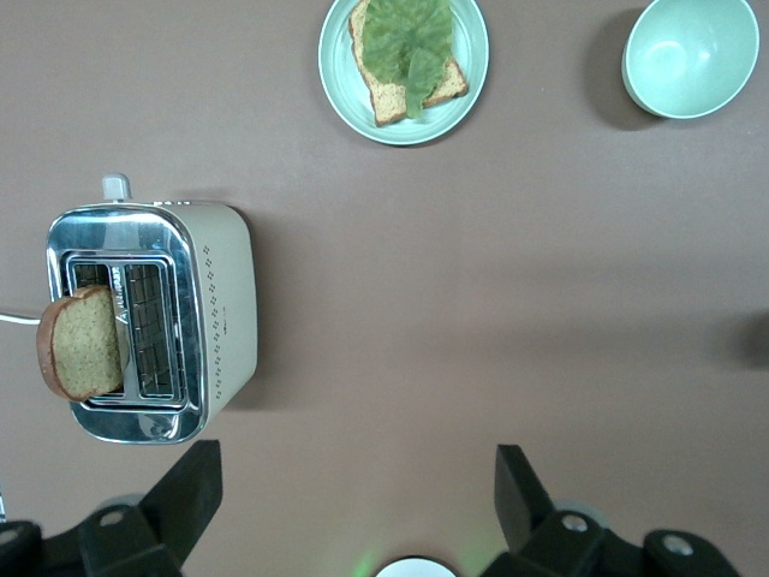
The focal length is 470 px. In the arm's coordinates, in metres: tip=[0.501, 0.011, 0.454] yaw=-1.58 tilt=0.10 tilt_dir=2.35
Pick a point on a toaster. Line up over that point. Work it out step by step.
Toaster: pixel (158, 320)
Where the gripper would land: (404, 286)
Error right in the image ≈ -0.244 m
Error up in the image ≈ -0.008 m
Image right, in the arm's axes = (cos(yaw), sin(yaw)) = (cos(-1.58), sin(-1.58)) = (-0.009, -1.000)
Image up, in the arm's axes = (-sin(yaw), cos(yaw)) = (1.000, -0.009)
Move = error right × image right + error up × image up = -0.244 × (-0.009, -1.000) + (-0.008) × (1.000, -0.009) = (-0.006, 0.244) m
Goal = tip + move = (0.501, 0.011) + (-0.006, 0.244) = (0.495, 0.255) m
Distance to move = √((-0.006)² + 0.244²) = 0.244 m
Lined up to begin with (within 0.02 m)? 0.244 ≥ 0.02, so no
